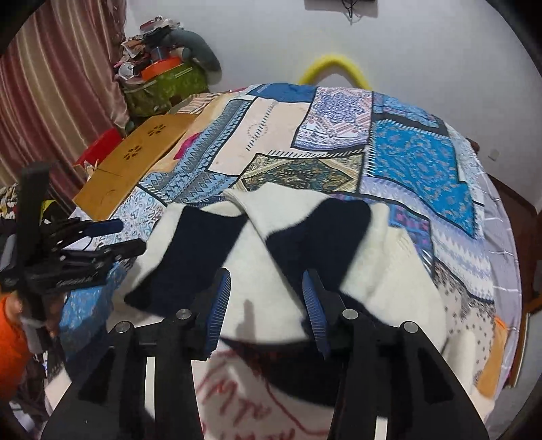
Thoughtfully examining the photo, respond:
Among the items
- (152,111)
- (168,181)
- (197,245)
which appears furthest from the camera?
(152,111)

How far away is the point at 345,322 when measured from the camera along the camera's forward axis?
2.83 inches

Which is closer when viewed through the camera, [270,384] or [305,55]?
[270,384]

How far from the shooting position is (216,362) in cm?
14.8

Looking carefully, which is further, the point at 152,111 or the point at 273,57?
the point at 152,111

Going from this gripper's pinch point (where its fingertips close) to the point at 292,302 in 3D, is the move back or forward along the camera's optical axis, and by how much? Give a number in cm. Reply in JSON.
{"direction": "forward", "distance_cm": 3.6}

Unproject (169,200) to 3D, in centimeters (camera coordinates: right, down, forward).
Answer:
(-19.1, -4.8, 38.5)

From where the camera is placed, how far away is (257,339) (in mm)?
155

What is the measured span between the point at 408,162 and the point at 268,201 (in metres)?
0.31

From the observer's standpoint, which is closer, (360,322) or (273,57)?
(360,322)

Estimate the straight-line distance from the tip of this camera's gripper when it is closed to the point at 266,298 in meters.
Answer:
0.05

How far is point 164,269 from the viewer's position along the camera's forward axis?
22.2 centimetres

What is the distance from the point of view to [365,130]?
0.42 metres

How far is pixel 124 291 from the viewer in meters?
0.21

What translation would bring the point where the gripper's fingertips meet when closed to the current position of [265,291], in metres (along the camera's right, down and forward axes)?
(-0.001, 0.022, 0.049)

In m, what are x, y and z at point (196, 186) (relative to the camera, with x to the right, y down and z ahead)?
(-0.144, -0.081, 0.420)

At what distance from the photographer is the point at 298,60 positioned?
1.02 meters

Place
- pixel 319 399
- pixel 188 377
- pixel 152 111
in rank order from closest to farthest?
pixel 188 377
pixel 319 399
pixel 152 111

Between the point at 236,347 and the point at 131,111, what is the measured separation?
1926 mm

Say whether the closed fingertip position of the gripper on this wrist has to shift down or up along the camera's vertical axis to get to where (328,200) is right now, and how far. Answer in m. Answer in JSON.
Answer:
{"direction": "up", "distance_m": 0.063}

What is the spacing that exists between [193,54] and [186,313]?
5.483 ft

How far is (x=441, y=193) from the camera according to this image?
29.7 centimetres

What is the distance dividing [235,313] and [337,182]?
24.5 centimetres

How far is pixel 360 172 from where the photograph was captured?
309mm

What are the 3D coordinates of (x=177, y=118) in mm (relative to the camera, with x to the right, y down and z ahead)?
(-348, -424, 706)

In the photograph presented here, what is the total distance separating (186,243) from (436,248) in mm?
326

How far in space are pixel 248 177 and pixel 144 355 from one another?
38.8cm
